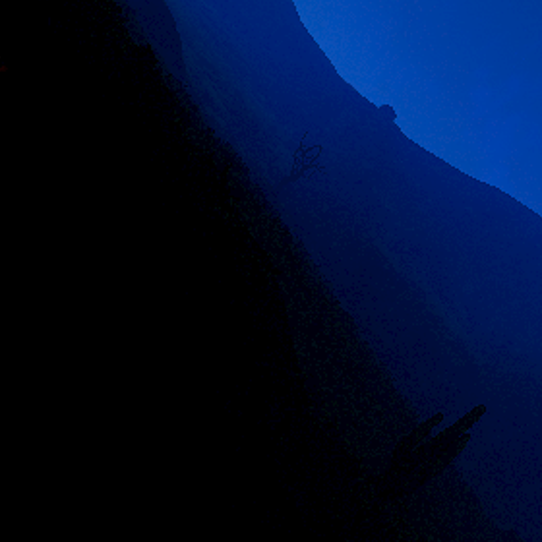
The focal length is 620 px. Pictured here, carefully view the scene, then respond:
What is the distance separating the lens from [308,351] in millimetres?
23152

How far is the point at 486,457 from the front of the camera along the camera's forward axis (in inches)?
1773

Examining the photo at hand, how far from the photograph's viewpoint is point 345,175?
73.2 m

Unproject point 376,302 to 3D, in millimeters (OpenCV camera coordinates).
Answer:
(9258, 2894, 52522)

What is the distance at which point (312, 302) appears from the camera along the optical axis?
24995 mm

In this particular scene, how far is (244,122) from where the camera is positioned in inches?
2634

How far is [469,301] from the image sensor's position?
7179 centimetres

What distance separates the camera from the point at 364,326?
4820 centimetres

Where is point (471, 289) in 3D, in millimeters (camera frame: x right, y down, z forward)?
(24673, 2433, 73991)

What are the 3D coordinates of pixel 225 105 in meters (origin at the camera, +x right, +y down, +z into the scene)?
(-4.30, -16.66, 65.85)

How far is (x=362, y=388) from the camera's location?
25.7m

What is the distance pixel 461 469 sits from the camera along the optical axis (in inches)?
1620
